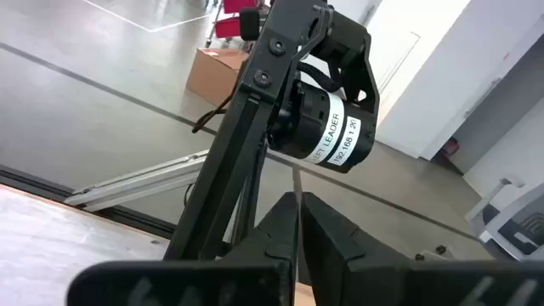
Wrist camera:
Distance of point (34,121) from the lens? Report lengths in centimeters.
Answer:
~139.4 cm.
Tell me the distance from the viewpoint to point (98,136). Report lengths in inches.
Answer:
~59.7 in.
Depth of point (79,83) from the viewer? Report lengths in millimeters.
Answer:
~1801 mm.
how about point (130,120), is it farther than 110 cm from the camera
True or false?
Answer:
True.
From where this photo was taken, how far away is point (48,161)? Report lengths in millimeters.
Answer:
~1254 mm.
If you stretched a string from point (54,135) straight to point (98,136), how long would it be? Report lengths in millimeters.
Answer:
~191 mm.
